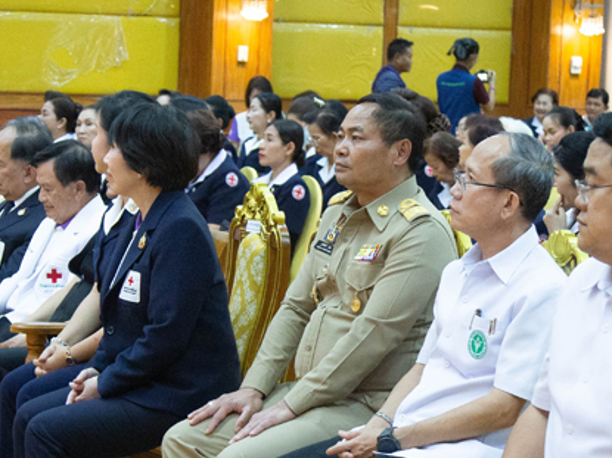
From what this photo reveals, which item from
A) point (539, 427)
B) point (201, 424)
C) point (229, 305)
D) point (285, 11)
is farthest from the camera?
point (285, 11)

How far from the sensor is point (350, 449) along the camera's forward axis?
122 inches

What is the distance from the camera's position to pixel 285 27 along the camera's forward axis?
42.2 feet

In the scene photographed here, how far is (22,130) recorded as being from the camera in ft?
16.7

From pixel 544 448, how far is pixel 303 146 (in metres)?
4.74

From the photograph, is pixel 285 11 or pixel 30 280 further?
pixel 285 11

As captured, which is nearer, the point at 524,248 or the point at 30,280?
the point at 524,248

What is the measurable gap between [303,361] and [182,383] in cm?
31

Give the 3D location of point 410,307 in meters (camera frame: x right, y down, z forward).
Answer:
(0.23, 0.18, 3.41)

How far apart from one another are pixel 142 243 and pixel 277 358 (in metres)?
0.44

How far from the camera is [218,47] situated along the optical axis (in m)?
12.1

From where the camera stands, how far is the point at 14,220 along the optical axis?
5128mm

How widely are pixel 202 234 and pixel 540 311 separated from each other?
969 millimetres

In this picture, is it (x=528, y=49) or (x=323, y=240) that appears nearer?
(x=323, y=240)

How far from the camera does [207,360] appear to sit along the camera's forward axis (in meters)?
3.72

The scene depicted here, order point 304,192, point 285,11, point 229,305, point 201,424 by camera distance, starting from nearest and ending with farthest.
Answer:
1. point 201,424
2. point 229,305
3. point 304,192
4. point 285,11

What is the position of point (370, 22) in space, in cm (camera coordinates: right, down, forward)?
(56, -179, 1318)

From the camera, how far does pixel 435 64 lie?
44.1 ft

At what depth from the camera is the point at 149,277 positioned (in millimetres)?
3657

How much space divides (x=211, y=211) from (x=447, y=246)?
9.81 feet

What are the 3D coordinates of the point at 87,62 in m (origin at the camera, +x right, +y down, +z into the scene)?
(-1.77, -1.35, 12.26)

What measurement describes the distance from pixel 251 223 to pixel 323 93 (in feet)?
29.6

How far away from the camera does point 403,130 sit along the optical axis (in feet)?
11.6
